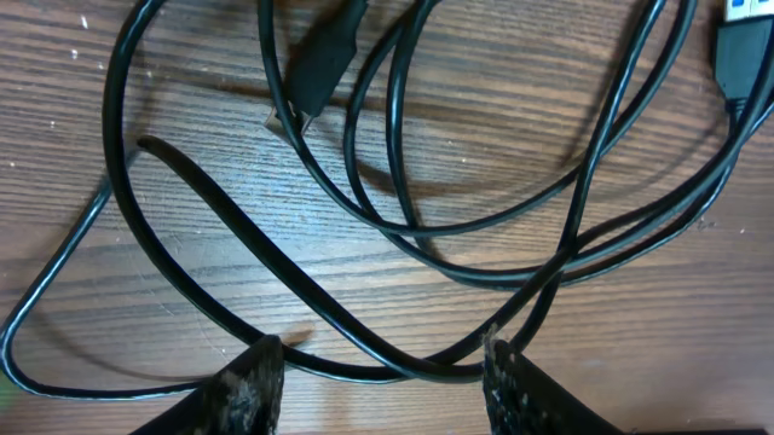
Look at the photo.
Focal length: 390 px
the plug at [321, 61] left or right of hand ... Left.
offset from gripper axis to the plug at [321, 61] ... 2.0 cm left, then 6.2 cm up.
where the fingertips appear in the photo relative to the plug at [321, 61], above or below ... Below.
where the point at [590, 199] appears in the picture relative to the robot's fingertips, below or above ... Above.
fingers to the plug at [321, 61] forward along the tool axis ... 6.2 cm.
